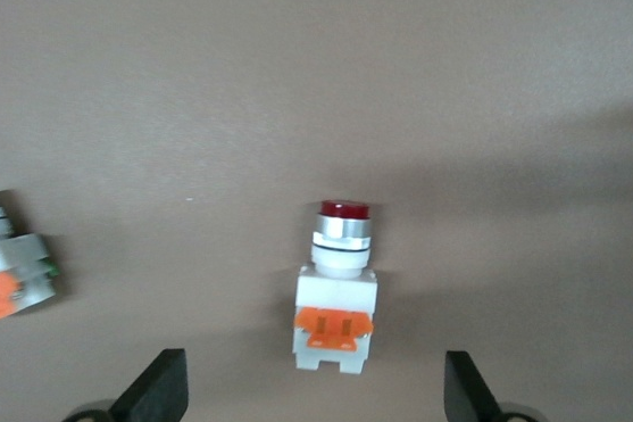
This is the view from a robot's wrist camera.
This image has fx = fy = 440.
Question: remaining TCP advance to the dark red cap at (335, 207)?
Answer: ~48 mm

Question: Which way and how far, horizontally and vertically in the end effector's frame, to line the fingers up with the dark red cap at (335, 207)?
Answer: 7 mm right, 59 mm up

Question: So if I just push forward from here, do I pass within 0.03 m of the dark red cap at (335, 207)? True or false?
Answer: False

